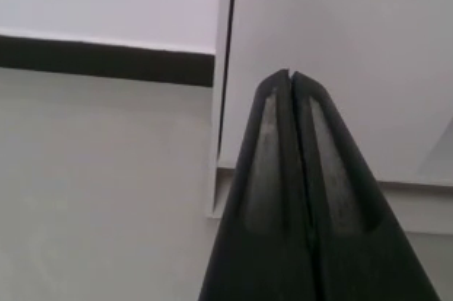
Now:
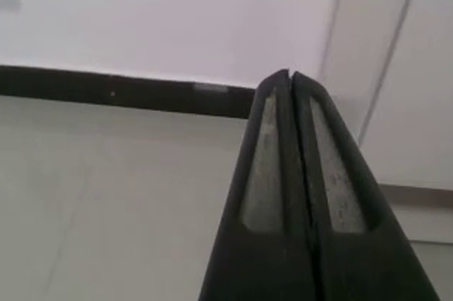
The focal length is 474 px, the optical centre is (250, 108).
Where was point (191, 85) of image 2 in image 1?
[81, 44]
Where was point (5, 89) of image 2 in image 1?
out of view
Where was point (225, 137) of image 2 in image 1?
[117, 102]
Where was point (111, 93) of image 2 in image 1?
out of view
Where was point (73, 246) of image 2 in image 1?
out of view
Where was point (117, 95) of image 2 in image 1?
out of view
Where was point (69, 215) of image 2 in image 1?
out of view
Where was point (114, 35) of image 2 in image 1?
out of view
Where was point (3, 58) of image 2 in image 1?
out of view
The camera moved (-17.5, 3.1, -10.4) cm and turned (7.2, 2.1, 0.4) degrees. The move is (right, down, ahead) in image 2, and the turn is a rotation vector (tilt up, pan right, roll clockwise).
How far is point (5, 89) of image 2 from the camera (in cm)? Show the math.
Match in image 1: out of view, so can't triangulate
Depth: about 75.3 cm
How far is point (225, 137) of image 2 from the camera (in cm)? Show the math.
Match in image 1: (117, 102)
Lens distortion: small
With the camera's turn undone = (117, 102) rotated by (-7.2, -2.1, -0.4) degrees = (97, 163)
Disparity in x = 97 - 225 = -128 px
Pixels from centre = 97 - 250 = -153 px
Depth = (focal length * move right - pixels from centre * move ahead) / disparity = (474 * (-17.5) - (-153) * (-10.4)) / (-128) = (-8295 - 1591.2) / (-128) = -9886.2 / (-128) = 77.2 cm
